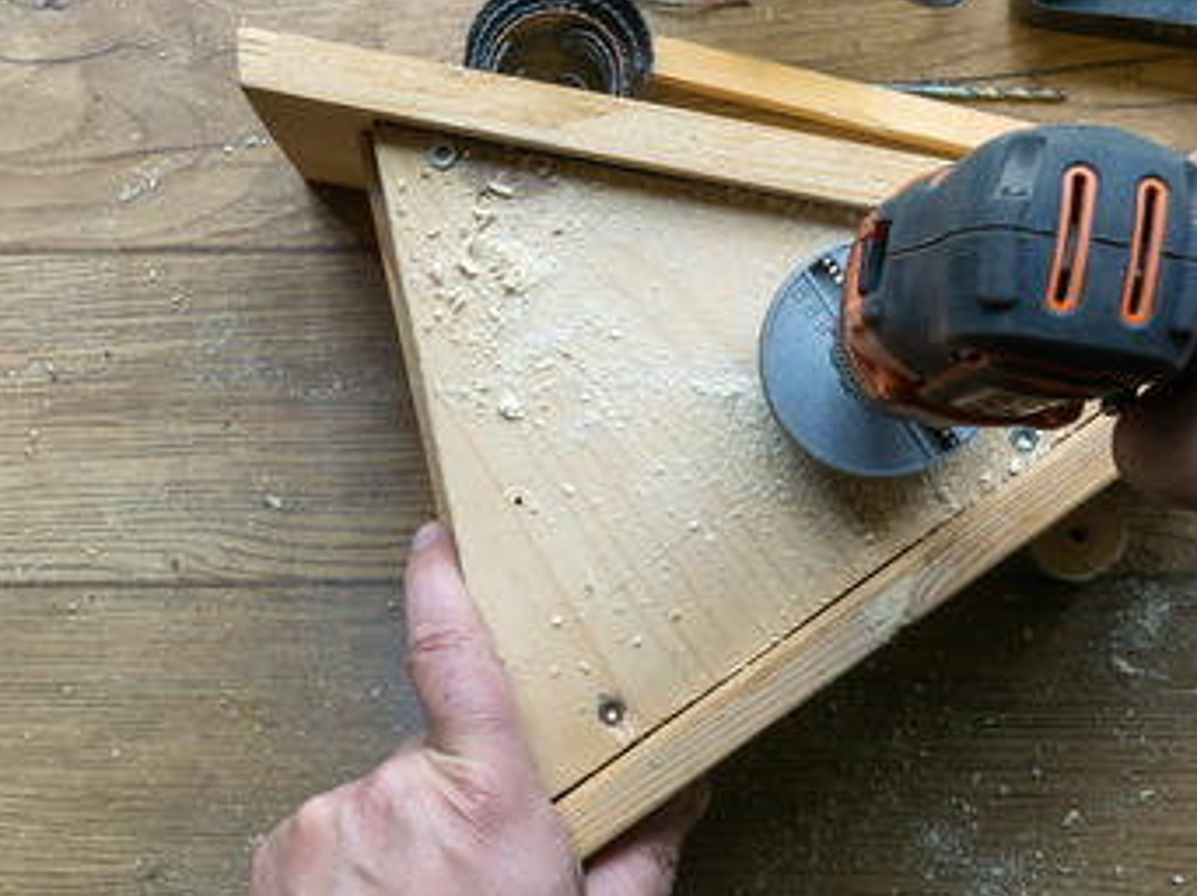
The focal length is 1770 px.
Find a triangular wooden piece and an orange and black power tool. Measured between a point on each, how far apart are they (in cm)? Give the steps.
Triangular wooden piece: at (638, 404), depth ~ 50.9 cm
Orange and black power tool: at (1006, 299), depth ~ 37.7 cm
Gap across the image ~ 7.5 cm
Depth gap = 50.9 - 37.7 = 13.2 cm
Distance = sqrt(gap across the image**2 + depth gap**2) = sqrt(7.5**2 + 13.2**2) = 15.2 cm
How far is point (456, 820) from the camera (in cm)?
47.5
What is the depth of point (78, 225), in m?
0.62
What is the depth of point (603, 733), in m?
0.49
